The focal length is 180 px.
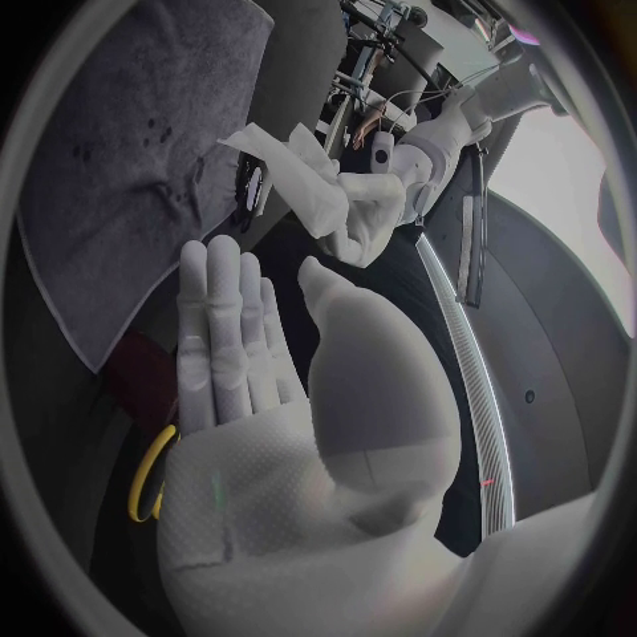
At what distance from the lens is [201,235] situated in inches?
9.39

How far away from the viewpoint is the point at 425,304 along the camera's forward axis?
136.3 cm

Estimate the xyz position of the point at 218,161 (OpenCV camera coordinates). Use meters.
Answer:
(-0.140, -0.186, 0.202)

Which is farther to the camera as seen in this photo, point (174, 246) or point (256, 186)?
point (256, 186)

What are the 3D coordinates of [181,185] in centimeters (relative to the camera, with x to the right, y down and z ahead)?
(-16.3, -13.2, 16.0)

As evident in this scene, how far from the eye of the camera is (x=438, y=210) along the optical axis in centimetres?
177.8

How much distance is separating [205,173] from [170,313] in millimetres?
185

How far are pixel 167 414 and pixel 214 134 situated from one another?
0.28 meters

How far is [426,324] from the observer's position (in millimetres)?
1222

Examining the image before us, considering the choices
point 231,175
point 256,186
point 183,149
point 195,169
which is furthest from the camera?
point 256,186

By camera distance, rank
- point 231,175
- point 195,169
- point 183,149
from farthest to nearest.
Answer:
1. point 231,175
2. point 195,169
3. point 183,149

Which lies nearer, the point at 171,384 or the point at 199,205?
the point at 171,384

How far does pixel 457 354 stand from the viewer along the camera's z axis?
44.24 inches

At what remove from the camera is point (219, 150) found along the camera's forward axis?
0.634ft

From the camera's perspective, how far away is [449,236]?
1520 millimetres

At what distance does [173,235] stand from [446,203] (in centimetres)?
255.5

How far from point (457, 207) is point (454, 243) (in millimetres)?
424

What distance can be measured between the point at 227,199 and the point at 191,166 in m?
0.11

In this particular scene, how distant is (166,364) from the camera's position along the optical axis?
15.9 centimetres

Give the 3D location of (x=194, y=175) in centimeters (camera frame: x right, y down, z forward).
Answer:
(-15.4, -14.8, 17.2)

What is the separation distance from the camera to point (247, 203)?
33.0 cm

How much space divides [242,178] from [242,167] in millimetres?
16

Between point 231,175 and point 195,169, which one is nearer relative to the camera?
point 195,169
